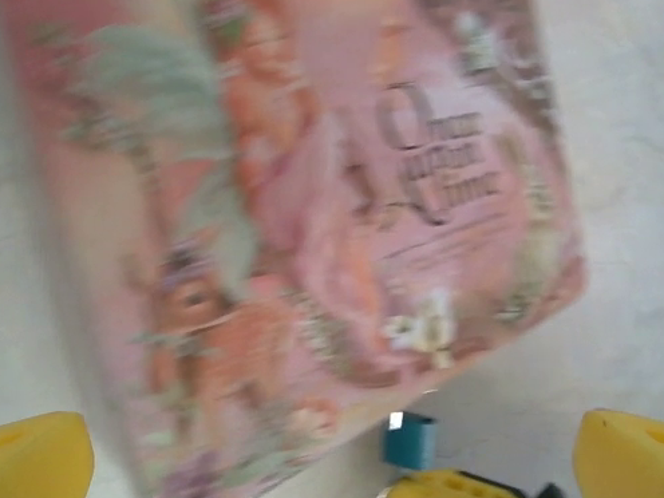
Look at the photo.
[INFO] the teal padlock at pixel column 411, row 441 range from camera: 0.25 m
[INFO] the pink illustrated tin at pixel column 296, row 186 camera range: 0.18 m
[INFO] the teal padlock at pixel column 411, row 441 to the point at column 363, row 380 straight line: 0.08 m
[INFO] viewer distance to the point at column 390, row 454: 0.26 m
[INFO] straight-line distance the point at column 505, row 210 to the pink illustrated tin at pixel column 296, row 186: 0.11 m
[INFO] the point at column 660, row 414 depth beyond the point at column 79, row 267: 0.37 m
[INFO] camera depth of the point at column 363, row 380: 0.19 m
